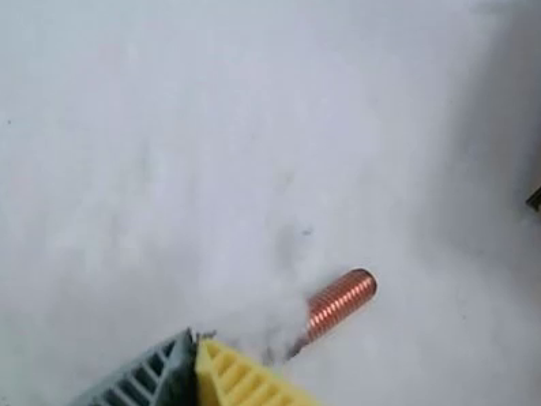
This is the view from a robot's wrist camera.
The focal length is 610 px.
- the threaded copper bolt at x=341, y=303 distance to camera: 0.161 m
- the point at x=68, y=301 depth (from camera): 0.163 m
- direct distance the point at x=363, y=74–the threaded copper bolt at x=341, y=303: 0.080 m
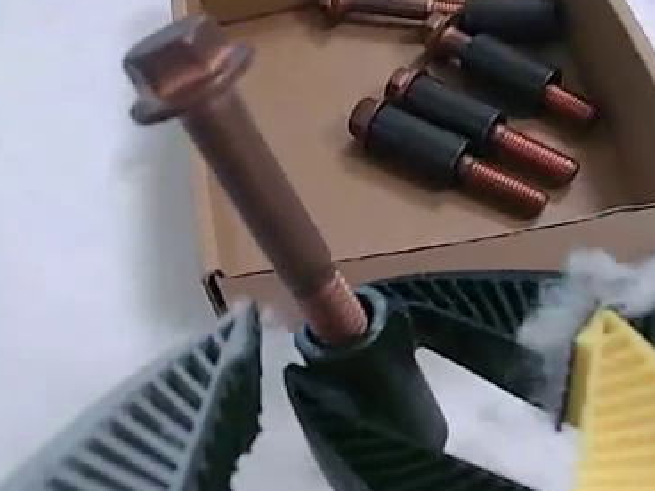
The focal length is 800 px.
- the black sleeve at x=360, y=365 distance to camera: 0.134 m
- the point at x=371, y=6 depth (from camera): 0.318 m
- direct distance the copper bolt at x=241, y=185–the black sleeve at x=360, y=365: 0.040 m
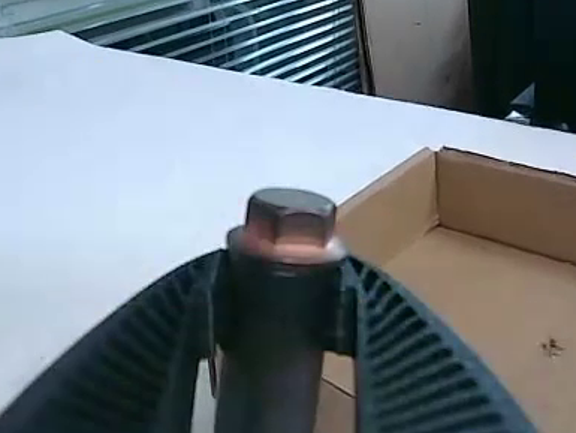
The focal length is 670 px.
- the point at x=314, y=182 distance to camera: 0.385 m
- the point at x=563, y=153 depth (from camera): 0.407 m
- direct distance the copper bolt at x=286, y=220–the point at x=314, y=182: 0.268 m
